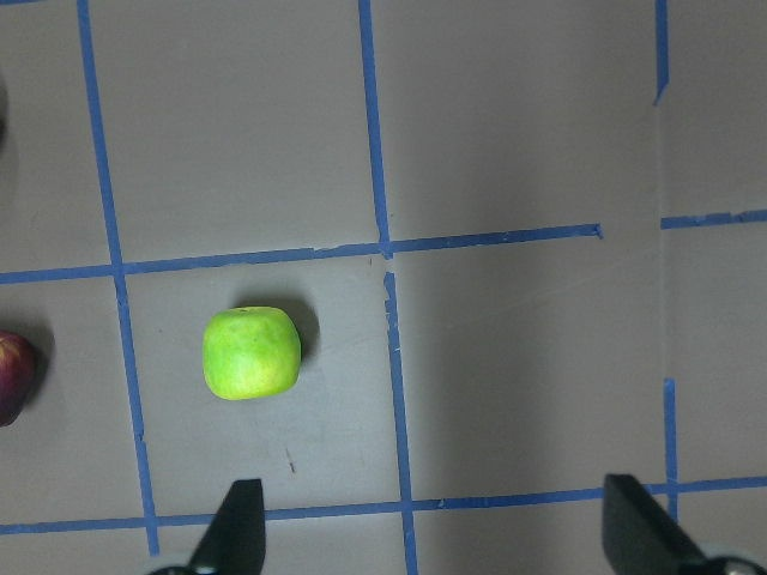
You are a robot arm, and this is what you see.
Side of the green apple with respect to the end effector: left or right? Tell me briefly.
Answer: Should be left.
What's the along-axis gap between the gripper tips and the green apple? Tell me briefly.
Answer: 10.3 inches from the fingertips.
